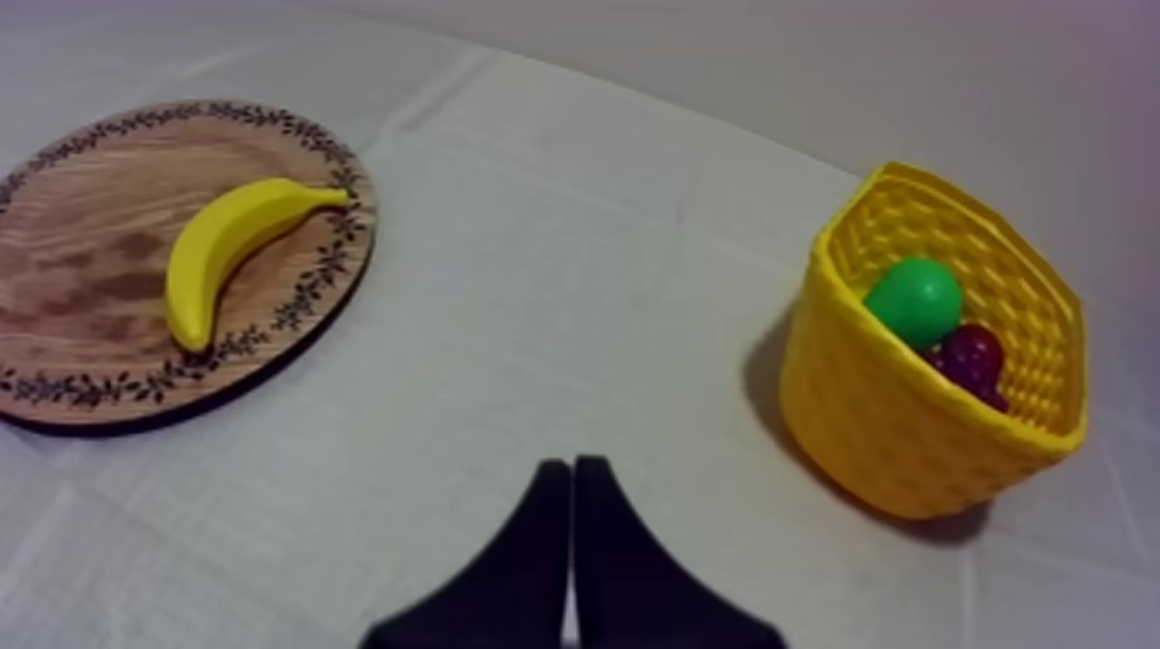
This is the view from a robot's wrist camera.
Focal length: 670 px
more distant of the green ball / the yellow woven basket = The green ball.
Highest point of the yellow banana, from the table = 3.4 cm.
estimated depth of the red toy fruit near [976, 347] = 40.1 cm.
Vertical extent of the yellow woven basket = 10.4 cm.
